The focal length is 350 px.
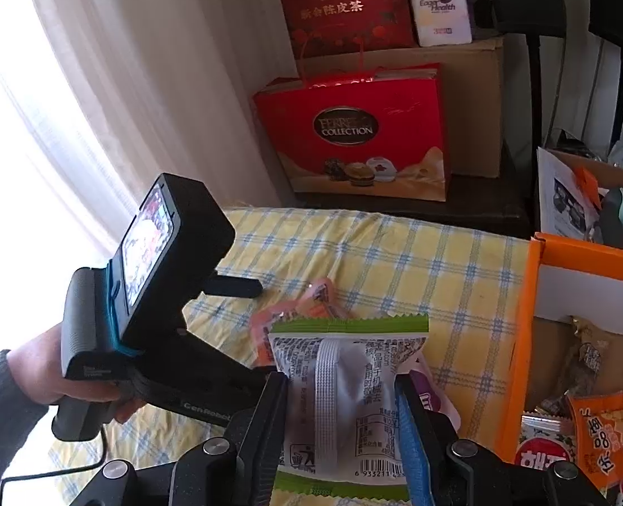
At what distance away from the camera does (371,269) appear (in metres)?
0.289

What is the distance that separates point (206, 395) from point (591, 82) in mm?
987

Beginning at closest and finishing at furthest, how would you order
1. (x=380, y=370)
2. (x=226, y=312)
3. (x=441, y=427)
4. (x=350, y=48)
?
(x=441, y=427) → (x=380, y=370) → (x=226, y=312) → (x=350, y=48)

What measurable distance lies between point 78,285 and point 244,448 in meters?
0.162

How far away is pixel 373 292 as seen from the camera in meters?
0.273

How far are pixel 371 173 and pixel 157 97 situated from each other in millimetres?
384

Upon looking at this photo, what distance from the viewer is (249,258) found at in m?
0.349

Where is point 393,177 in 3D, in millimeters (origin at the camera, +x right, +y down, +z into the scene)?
(143, -137, 594)

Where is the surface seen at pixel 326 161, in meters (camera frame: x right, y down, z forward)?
(0.025, -0.171, 0.630)

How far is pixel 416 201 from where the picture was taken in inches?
23.89

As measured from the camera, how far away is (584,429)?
0.414 feet

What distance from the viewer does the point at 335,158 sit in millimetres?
615

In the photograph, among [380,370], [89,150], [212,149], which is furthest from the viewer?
[212,149]

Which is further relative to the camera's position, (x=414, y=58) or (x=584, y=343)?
(x=414, y=58)

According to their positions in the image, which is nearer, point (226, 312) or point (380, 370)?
point (380, 370)

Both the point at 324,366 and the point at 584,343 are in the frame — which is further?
the point at 584,343

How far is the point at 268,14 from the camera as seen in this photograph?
524 millimetres

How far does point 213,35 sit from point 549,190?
56.0cm

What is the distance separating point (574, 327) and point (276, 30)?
2.101 feet

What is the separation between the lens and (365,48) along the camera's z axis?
0.531m

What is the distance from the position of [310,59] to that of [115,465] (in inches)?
26.08

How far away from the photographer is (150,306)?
0.146 meters

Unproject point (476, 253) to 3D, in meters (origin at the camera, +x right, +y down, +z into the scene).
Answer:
(0.138, -0.002, 0.267)
